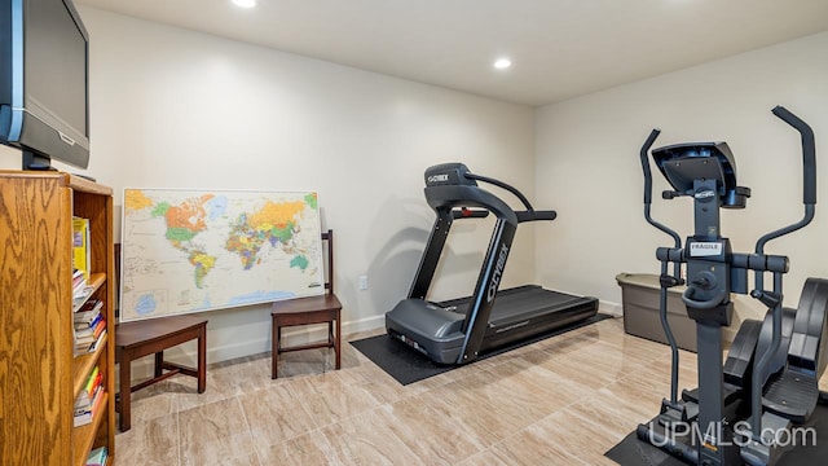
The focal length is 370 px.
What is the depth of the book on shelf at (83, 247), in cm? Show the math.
Opposite edges: (84, 218), (85, 279)
True span ≈ 25.1 cm
Span in pixels = √((85 − 84)² + (279 − 218)²) = 61 px
Depth = focal length × true span ÷ span in pixels = 370 × 25.1 ÷ 61 = 152.2 cm
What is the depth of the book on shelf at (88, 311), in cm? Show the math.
Opposite edges: (74, 326), (102, 302)
True span ≈ 15.6 cm
Span in pixels = √((102 − 74)² + (326 − 302)²) = 37 px
Depth = focal length × true span ÷ span in pixels = 370 × 15.6 ÷ 37 = 156.0 cm
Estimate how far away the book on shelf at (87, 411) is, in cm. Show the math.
Opposite edges: (98, 386), (79, 426)
True span ≈ 17.5 cm
Span in pixels = √((98 − 79)² + (426 − 386)²) = 44 px
Depth = focal length × true span ÷ span in pixels = 370 × 17.5 ÷ 44 = 147.2 cm
